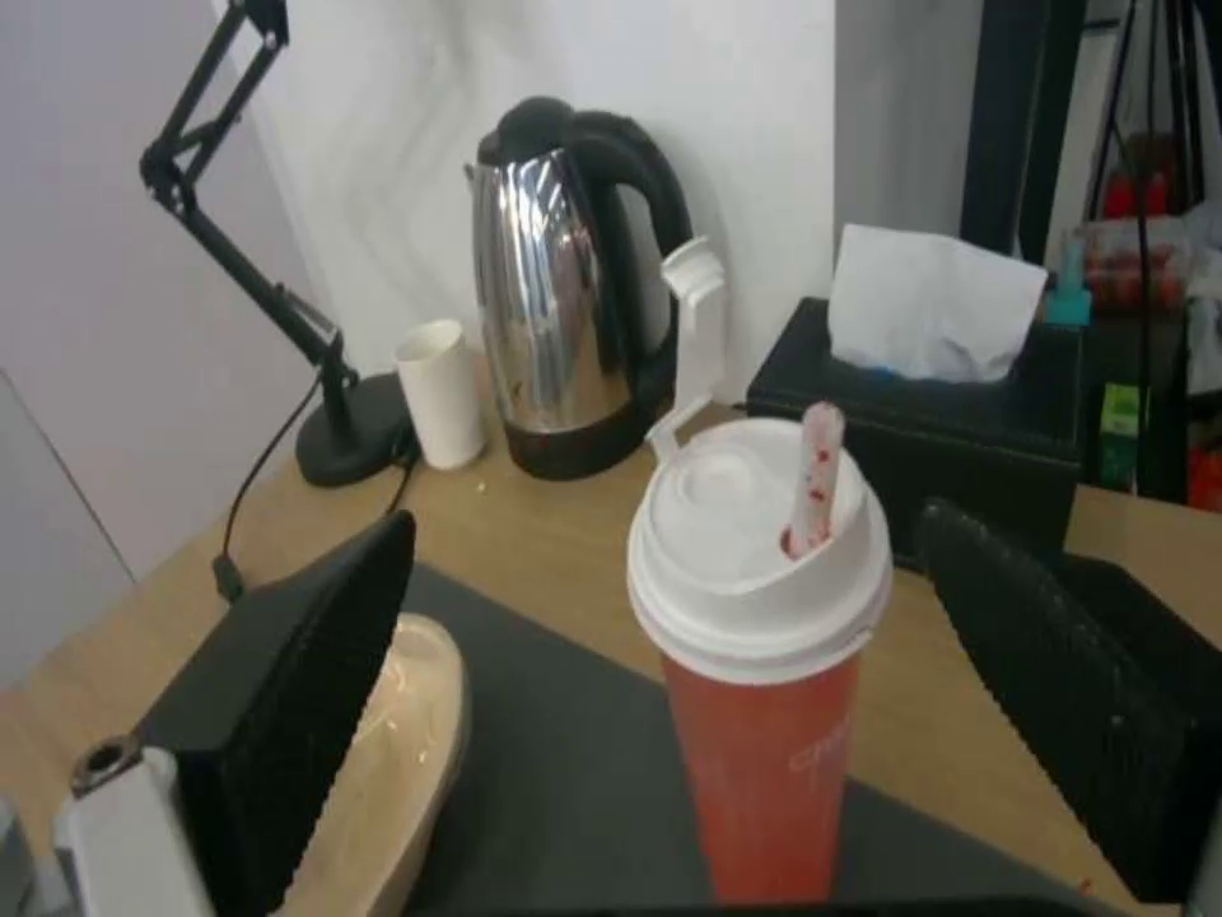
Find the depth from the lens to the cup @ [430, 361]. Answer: 57.6 centimetres
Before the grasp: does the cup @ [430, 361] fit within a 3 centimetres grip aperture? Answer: no
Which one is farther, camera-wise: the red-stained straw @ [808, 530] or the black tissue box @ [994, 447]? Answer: the black tissue box
